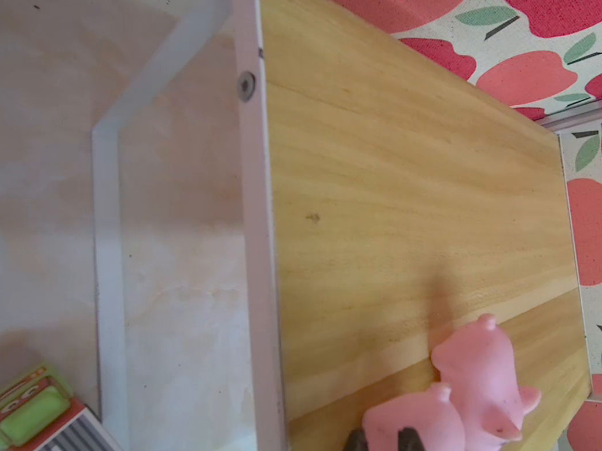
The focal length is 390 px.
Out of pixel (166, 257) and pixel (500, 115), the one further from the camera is pixel (166, 257).
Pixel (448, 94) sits 0.173 metres from the camera.
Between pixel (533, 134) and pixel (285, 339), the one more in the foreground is pixel (285, 339).
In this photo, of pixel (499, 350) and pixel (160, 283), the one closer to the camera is pixel (499, 350).
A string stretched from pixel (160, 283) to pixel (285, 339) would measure 0.165 metres.
